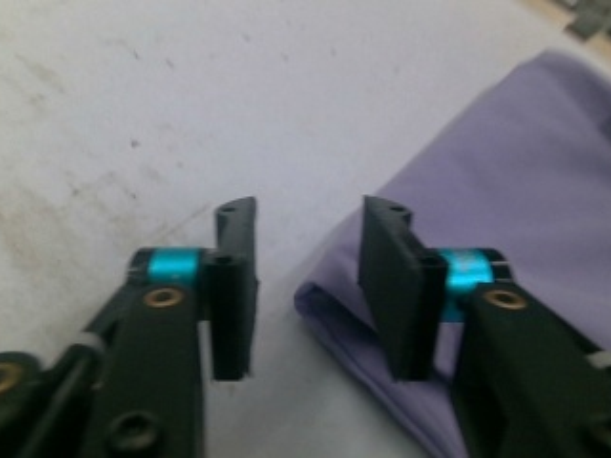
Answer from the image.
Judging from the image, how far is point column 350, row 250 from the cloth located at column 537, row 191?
0.111 metres.
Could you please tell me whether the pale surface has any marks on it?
Yes, it does.
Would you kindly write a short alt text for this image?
Two black gripper fingers near the corner of a piece of purple fabric on a whitish surface.
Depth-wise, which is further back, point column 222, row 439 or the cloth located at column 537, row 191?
The cloth located at column 537, row 191.
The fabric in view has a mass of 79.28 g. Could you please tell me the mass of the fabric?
The fabric has a mass of 79.28 g.
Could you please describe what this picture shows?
A black robotic gripper with bright blue-green accents is positioned over a folded purple cloth lying on a pale, marked surface.
